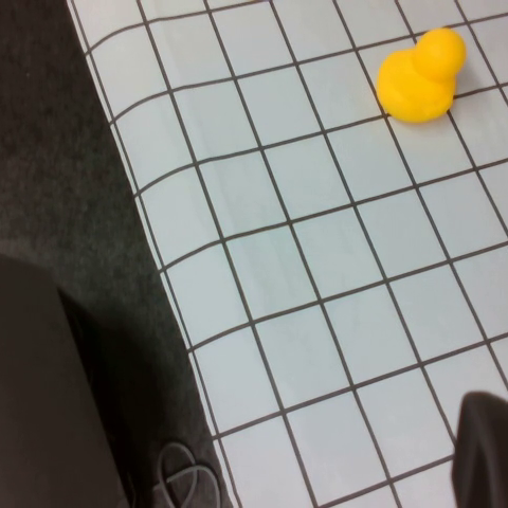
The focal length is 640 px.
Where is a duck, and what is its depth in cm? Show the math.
Position in the image: (425, 76)
Endpoints: (383, 62), (455, 84)
Apparent span = √((455 − 383)² + (84 − 62)²) = 75 px
Real span ≈ 4.4 cm
Distance from the camera = focal length × real span ÷ apparent span = 640 × 4.4 ÷ 75 = 37.5 cm
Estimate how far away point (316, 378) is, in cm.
34.3
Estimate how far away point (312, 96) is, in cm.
39.1
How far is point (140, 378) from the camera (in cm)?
114.9
